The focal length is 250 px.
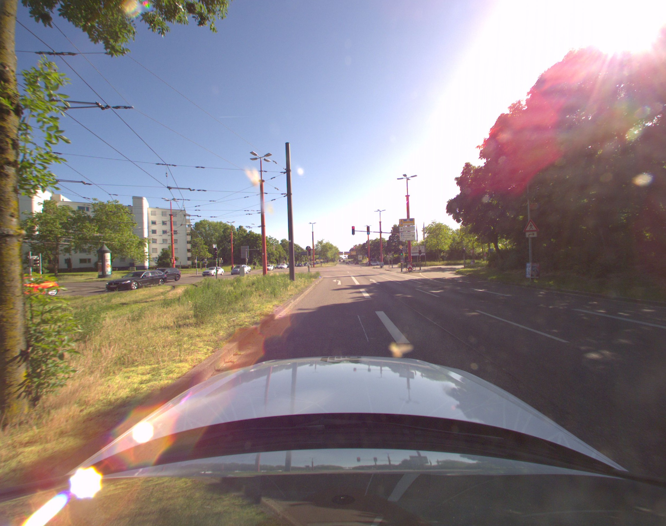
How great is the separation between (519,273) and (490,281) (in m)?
3.56

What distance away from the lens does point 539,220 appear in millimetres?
15637

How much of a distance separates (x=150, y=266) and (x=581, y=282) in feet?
300

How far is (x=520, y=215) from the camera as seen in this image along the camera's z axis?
17136 mm

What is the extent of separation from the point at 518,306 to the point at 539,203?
35.2 ft

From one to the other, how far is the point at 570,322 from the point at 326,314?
19.6ft

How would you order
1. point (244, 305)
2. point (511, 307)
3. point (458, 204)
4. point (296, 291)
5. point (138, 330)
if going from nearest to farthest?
point (138, 330), point (244, 305), point (511, 307), point (296, 291), point (458, 204)

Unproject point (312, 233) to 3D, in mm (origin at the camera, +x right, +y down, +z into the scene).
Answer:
(-7259, -7963, 71166)

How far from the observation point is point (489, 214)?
21.7m

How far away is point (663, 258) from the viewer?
11.9 metres

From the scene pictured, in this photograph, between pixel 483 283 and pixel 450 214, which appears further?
pixel 450 214

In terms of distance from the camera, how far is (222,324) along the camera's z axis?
5.61m

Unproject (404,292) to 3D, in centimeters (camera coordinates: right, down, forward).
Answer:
(323, 147, 1203)

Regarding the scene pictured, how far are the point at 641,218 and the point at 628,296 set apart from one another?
9288mm

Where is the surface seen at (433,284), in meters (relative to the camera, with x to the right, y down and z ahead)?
(5.95, 1.43, 15.48)

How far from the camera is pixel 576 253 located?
576 inches

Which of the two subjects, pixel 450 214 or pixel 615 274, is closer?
pixel 615 274

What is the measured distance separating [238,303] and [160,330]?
3503 millimetres

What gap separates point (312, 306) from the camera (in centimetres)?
862

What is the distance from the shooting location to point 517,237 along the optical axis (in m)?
18.6

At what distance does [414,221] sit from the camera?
32.8 metres

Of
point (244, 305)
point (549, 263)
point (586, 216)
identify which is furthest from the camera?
point (549, 263)
